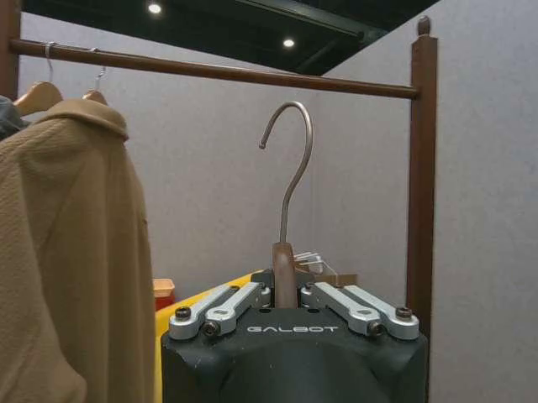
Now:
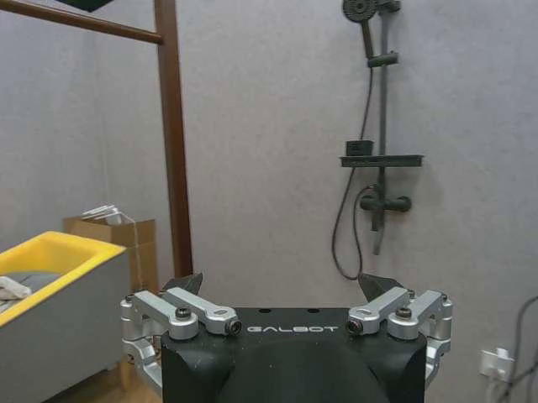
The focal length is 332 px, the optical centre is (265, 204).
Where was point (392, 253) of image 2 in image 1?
out of view
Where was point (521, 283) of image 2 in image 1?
out of view
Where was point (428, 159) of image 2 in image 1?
out of view
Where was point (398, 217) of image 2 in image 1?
out of view
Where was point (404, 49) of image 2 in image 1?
out of view
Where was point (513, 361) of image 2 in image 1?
out of view
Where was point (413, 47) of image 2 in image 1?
out of view
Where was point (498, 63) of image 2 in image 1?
out of view
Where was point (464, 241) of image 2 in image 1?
out of view
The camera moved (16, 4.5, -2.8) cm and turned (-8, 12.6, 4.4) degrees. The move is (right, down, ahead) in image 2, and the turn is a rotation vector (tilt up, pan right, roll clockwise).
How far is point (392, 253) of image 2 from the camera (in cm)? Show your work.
Match in image 1: out of view, so can't triangulate
Depth by eye ≈ 128.6 cm
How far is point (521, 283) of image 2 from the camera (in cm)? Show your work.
Match in image 1: out of view, so can't triangulate
Depth by eye ≈ 106.6 cm
